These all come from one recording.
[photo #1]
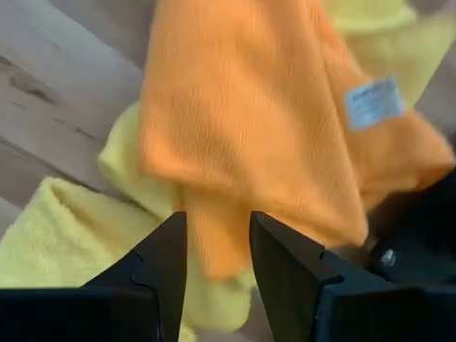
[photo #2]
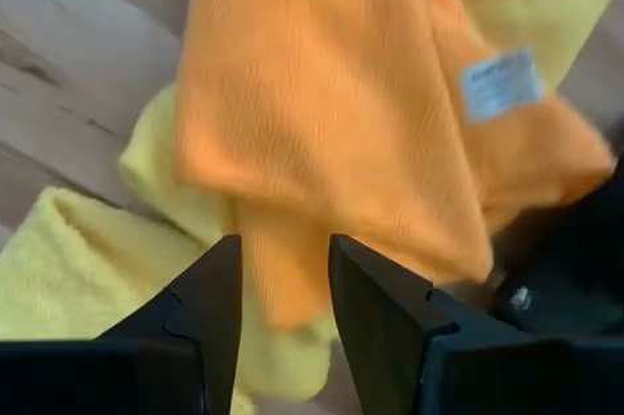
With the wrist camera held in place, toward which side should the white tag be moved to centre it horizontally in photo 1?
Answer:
Left.
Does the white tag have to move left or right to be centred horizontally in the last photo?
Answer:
Left.
